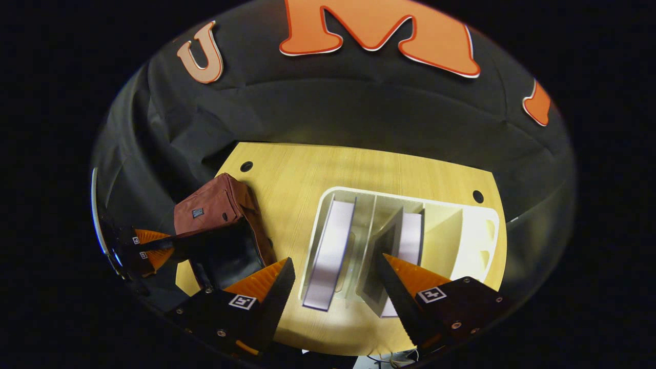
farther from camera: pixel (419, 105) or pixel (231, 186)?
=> pixel (231, 186)
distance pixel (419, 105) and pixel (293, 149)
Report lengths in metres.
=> 0.447
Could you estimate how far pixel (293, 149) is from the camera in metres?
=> 0.575
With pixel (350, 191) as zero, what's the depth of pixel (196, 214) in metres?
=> 0.106
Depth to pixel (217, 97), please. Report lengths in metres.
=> 0.340
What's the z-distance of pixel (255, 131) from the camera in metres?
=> 0.506
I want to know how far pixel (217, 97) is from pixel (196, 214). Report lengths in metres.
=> 0.410
